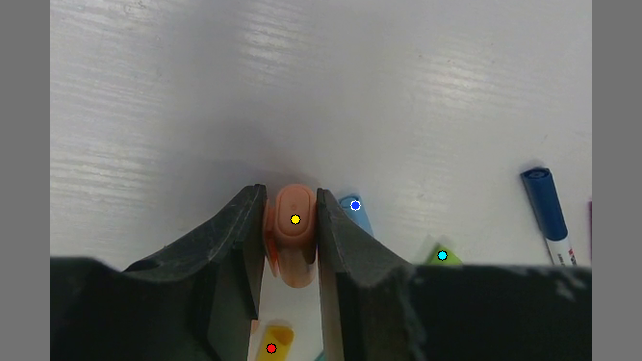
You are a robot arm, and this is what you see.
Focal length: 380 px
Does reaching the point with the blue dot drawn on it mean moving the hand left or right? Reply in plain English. I'd say right.
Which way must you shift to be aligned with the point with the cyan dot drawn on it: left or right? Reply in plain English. My answer: right.
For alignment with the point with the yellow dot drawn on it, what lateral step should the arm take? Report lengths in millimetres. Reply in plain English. 3 mm to the right, approximately.
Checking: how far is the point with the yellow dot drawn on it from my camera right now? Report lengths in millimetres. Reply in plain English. Depth: 121 mm.
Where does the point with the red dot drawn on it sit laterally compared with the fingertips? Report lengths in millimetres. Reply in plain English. Around 8 mm to the left.
